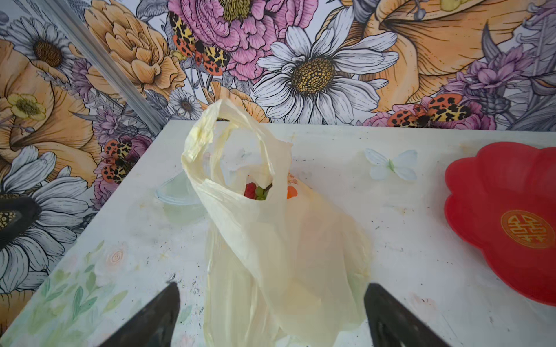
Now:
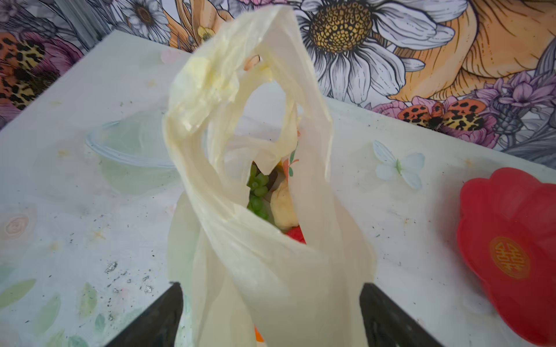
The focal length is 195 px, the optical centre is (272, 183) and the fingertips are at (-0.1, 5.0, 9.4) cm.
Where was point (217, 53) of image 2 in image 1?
[201, 123]
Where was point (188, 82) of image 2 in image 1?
[191, 138]
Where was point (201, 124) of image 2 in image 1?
[197, 155]
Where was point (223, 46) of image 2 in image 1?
[203, 120]
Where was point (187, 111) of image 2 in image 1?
[191, 151]
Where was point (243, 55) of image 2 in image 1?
[212, 122]
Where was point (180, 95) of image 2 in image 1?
[188, 145]
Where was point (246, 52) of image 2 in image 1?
[213, 120]
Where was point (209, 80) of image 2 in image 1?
[199, 135]
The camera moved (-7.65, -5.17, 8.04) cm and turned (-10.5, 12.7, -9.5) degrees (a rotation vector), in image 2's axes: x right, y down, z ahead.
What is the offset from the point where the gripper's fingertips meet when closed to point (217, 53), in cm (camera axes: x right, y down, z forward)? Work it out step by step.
Match in image 1: (201, 123)
Lens distortion: small
Corrected for the turn = (201, 123) rotated by (10.5, -12.7, 9.5) degrees = (155, 53)
Shift in x = 155 − 217 = -62 px
Pixels from centre = 155 − 272 = -117 px
Depth = (focal length × move right − pixels from centre × move ahead) / shift = (195 × (-7.65) − (-117) × 8.04) / (-62) = (-1491.75 − (-940.68)) / (-62) = -551.07 / (-62) = 8.9 cm
Right of the camera ≈ -2.5 cm
Down from the camera ≈ -5.6 cm
Offset = (right, down, depth) − fingertips = (-2.5, -5.6, 8.9) − (-0.1, 5.0, 9.4) = (-2.4, -10.6, -0.5) cm
If I closed now, would that point be between the fingertips? no
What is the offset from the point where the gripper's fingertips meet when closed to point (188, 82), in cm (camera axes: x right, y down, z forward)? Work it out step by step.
Match in image 1: (191, 138)
Lens distortion: small
Corrected for the turn = (191, 138) rotated by (10.5, -12.7, 9.5) degrees = (140, 69)
Shift in x = 140 − 188 = -48 px
Pixels from centre = 140 − 272 = -132 px
Depth = (focal length × move right − pixels from centre × move ahead) / shift = (195 × (-7.65) − (-132) × 8.04) / (-48) = (-1491.75 − (-1061.28)) / (-48) = -430.47 / (-48) = 9.0 cm
Right of the camera ≈ -3.9 cm
Down from the camera ≈ -4.4 cm
Offset = (right, down, depth) − fingertips = (-3.9, -4.4, 9.0) − (-0.1, 5.0, 9.4) = (-3.8, -9.4, -0.4) cm
If I closed now, would that point be between the fingertips? no
